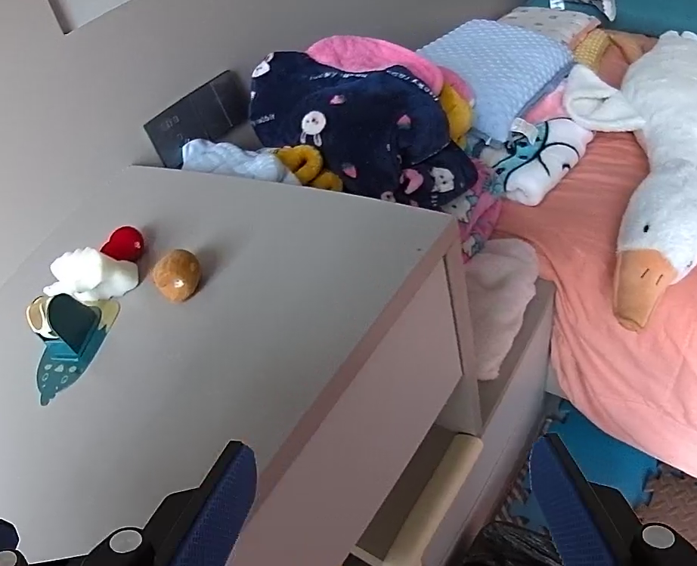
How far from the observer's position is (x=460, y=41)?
2.838ft

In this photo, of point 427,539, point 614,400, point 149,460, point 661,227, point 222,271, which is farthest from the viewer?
point 614,400

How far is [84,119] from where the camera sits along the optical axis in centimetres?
51.5

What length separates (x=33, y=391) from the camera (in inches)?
12.37

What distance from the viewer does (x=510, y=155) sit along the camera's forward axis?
709 mm

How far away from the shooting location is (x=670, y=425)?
0.635 metres

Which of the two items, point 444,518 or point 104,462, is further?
point 444,518

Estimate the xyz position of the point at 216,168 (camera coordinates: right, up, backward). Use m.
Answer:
(-0.188, 0.163, -0.629)

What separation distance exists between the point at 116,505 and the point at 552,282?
0.626 m

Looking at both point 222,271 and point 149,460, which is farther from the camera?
point 222,271

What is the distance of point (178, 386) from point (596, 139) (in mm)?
869

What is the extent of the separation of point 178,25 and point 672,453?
1.104m

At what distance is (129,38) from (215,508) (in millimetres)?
645

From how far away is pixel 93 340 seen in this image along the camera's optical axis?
0.333m

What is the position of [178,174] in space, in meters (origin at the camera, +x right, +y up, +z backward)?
(-0.197, 0.127, -0.501)

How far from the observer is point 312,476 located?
0.251 meters

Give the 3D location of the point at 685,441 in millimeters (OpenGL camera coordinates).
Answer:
(598, -273, -632)

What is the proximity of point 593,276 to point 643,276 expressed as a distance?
3.66 inches

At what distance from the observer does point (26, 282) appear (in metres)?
0.455

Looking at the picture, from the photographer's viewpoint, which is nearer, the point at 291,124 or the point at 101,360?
the point at 101,360

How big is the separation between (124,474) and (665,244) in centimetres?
62.6

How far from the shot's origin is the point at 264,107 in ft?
2.077

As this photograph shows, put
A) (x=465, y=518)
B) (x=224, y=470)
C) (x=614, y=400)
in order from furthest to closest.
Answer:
(x=614, y=400) > (x=465, y=518) > (x=224, y=470)
